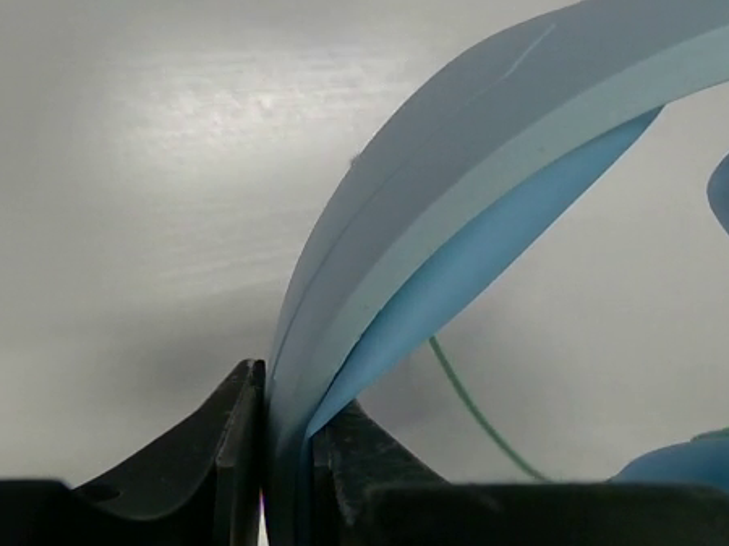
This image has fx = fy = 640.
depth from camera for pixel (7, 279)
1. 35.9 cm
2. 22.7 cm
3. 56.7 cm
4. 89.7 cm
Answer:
2
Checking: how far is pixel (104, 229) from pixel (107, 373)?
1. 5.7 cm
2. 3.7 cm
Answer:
1
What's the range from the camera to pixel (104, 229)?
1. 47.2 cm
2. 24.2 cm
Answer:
2
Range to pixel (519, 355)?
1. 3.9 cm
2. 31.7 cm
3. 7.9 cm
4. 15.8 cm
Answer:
2
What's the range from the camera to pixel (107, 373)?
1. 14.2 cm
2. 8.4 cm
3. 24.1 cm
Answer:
3
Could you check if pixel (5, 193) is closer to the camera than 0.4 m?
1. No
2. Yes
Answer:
2
